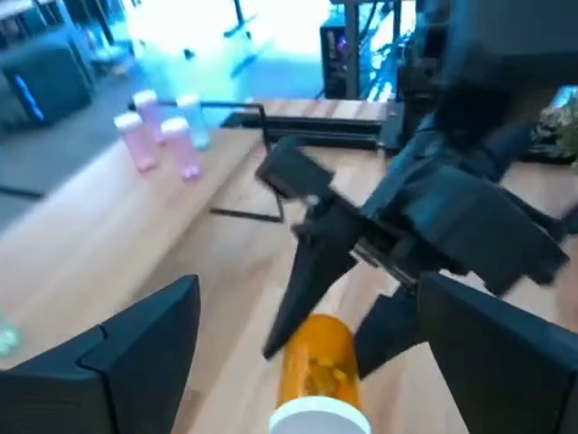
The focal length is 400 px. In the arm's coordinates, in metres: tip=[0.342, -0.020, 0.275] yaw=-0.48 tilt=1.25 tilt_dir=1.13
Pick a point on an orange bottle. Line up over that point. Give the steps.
Orange bottle: pixel (320, 367)
Going straight down, the gripper lands at: (320, 432)
Gap right in the image ≈ 0.003 m
Gap up in the image ≈ 0.034 m
Image right, in the arm's axes = (cos(yaw), sin(yaw)) = (cos(-0.48), sin(-0.48)) = (0.887, -0.462)
Image up, in the arm's axes = (-sin(yaw), cos(yaw)) = (0.462, 0.887)
Move = gap right × image right + gap up × image up = 0.003 × (0.887, -0.462) + 0.034 × (0.462, 0.887) = (0.018, 0.029) m
New position = tip + move = (0.342, -0.020) + (0.018, 0.029) = (0.360, 0.009) m
Distance to move = √(0.018² + 0.029²) = 0.034 m
Lined up before moving (within 0.02 m)? 0.034 ≥ 0.02, so no
